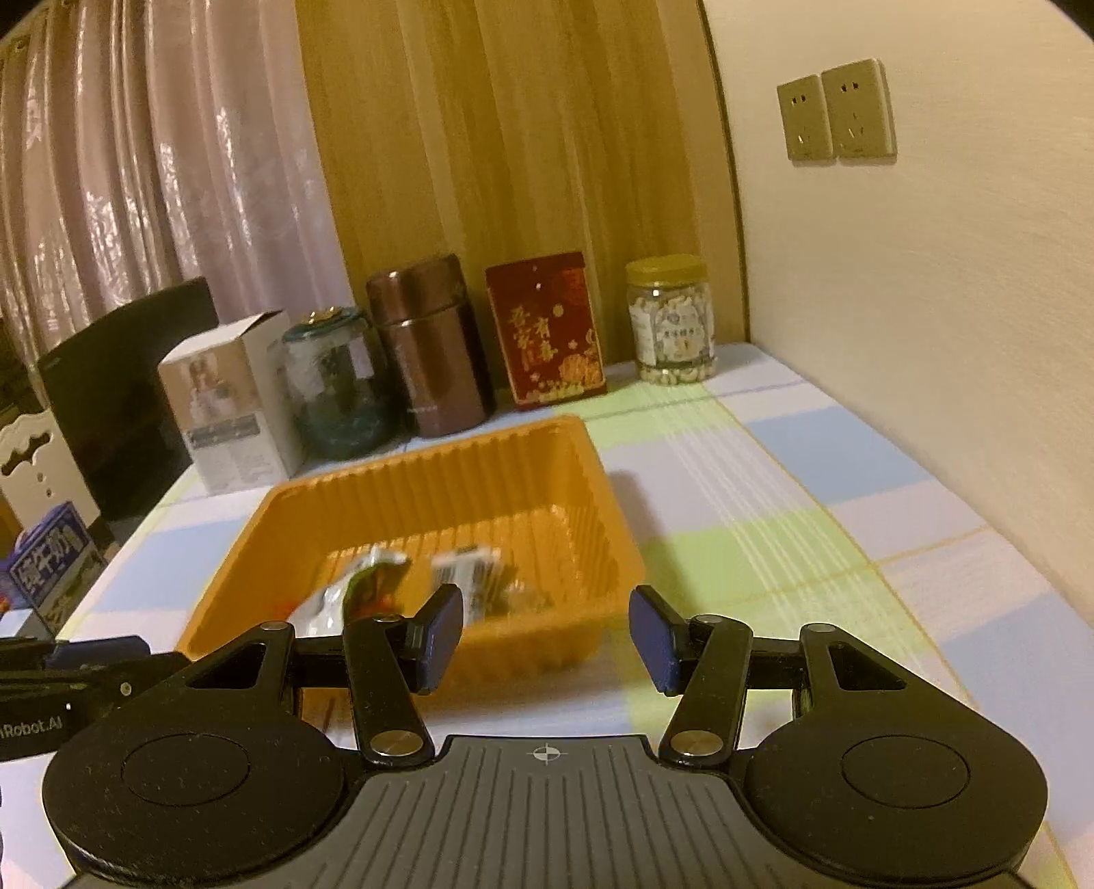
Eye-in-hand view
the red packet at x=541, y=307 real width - 10.2 centimeters
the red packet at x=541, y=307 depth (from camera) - 52.1 centimeters
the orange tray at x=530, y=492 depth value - 40.0 centimeters
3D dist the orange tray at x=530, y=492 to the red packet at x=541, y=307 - 22.4 centimeters
